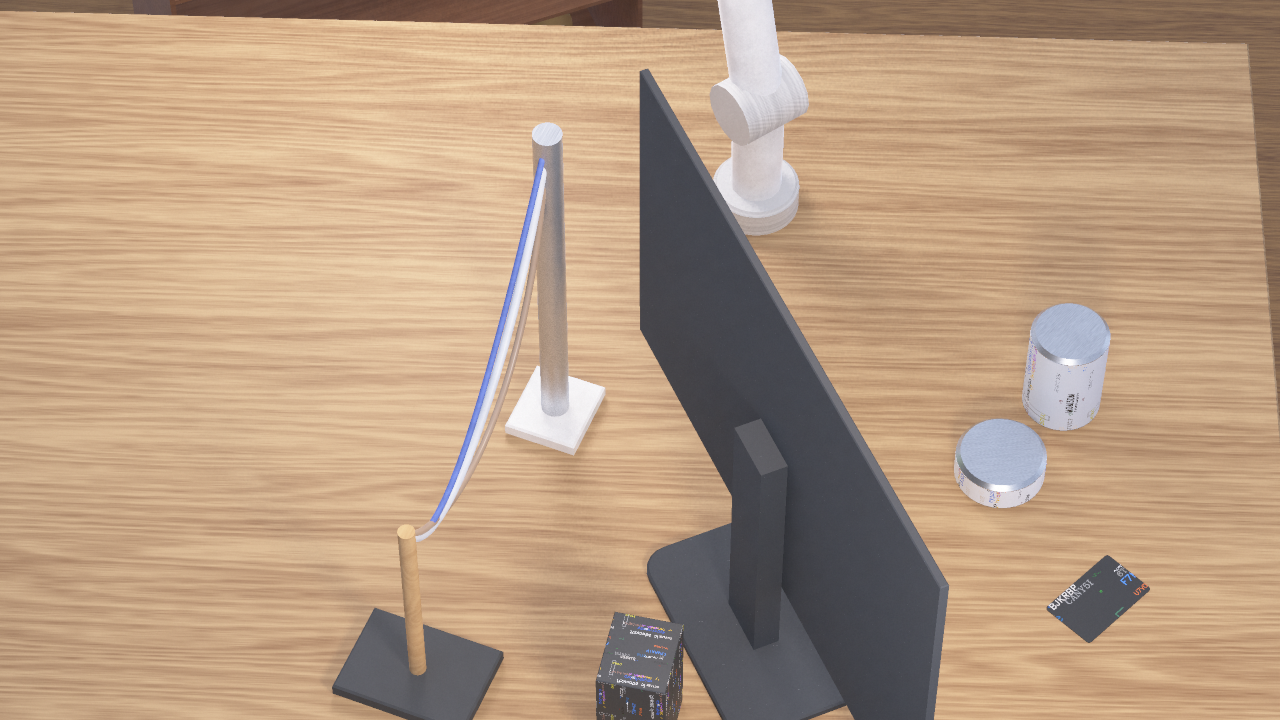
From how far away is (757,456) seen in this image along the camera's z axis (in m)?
3.227

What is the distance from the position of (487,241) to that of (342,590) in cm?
43.2

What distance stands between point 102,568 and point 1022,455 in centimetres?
85.9

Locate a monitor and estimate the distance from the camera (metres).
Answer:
(793, 469), 3.213 metres

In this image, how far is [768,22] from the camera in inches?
140.07

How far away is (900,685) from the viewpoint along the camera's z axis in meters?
3.121

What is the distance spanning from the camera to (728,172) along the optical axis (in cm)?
374.0

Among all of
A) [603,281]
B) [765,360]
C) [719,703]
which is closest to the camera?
[765,360]

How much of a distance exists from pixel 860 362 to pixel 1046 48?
454 millimetres

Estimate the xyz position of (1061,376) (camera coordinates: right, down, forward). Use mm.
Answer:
(391, 15, 3520)

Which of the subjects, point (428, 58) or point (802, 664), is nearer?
point (802, 664)

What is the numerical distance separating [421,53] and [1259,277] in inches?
34.64

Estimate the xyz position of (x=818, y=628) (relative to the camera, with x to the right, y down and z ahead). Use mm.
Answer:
(155, 234, 3301)

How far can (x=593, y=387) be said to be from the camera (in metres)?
3.604

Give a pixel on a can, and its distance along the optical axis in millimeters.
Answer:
[1000, 463], 3524 millimeters

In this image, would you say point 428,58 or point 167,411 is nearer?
point 167,411

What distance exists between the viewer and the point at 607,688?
3281 mm

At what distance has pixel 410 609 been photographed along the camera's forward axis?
3.322 m

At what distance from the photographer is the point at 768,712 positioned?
11.116ft
